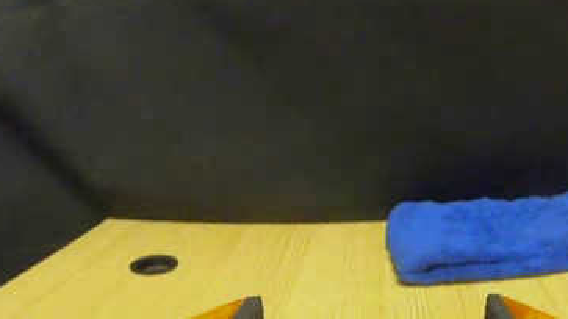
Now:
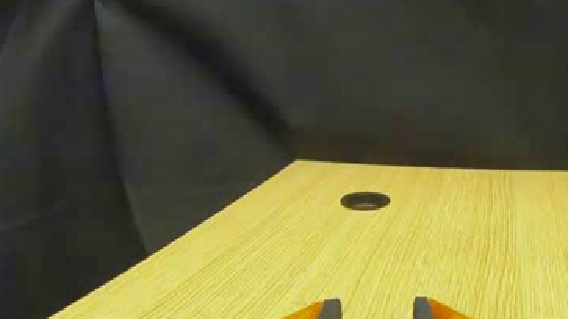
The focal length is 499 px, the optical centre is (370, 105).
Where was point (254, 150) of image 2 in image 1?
[66, 210]
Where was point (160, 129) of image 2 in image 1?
out of view
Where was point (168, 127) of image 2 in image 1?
out of view
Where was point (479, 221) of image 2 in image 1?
[257, 285]
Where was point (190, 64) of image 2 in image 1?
out of view
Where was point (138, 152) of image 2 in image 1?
out of view
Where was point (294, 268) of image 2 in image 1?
out of view
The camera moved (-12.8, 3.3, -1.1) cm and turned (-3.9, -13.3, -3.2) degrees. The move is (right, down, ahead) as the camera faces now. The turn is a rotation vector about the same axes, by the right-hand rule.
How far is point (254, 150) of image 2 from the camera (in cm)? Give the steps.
Same point in image 1: (66, 210)
Lens distortion: too large to triangulate
Depth: about 71.9 cm
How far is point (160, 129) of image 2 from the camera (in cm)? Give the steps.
Same point in image 1: out of view, so can't triangulate
Depth: about 69.1 cm
